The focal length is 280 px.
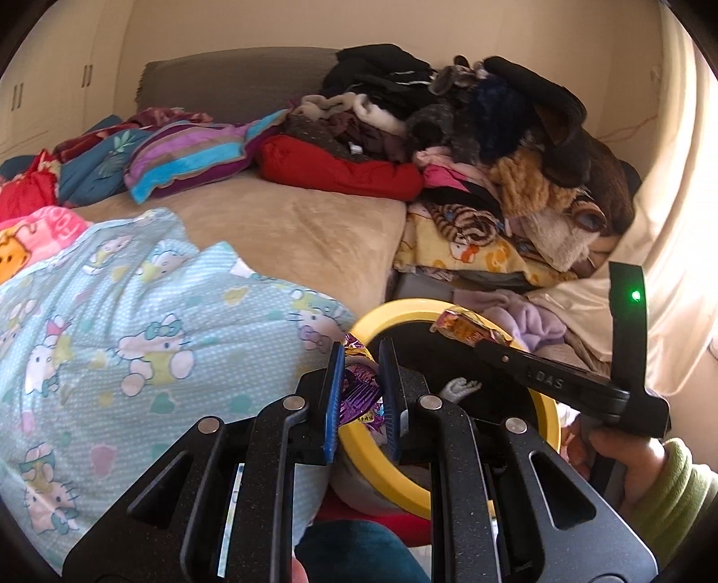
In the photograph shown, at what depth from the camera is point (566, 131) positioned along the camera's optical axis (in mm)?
491

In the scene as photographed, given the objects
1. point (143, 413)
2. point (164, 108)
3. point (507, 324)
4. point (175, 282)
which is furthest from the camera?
point (164, 108)

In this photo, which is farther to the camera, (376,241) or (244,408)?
(376,241)

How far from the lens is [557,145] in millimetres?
515

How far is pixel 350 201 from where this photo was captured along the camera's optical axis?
0.73 m

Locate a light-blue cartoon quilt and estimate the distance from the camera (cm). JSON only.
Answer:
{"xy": [134, 323], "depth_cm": 25.0}

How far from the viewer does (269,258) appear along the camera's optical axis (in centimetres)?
42.7

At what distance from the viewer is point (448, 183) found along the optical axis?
799 mm

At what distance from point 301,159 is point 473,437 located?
0.79 metres

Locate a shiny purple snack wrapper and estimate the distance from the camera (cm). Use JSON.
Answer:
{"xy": [359, 397], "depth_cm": 11.0}

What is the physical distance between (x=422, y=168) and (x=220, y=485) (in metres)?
0.92

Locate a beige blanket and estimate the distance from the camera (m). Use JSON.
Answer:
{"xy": [287, 229], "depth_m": 0.523}

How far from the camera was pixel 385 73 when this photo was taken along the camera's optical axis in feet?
2.73

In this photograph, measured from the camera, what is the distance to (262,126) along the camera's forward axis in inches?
29.82

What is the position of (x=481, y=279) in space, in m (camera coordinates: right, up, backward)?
(0.396, 0.021, -0.829)

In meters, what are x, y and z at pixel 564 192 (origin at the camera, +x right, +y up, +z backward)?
(0.606, 0.276, -0.614)

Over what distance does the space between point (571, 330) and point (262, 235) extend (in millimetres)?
780

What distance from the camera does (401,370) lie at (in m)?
0.10

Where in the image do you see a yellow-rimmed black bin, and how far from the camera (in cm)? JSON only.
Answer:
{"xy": [395, 310], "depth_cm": 32.4}

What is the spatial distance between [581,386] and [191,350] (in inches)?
13.19

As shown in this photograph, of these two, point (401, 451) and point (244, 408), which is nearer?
point (401, 451)
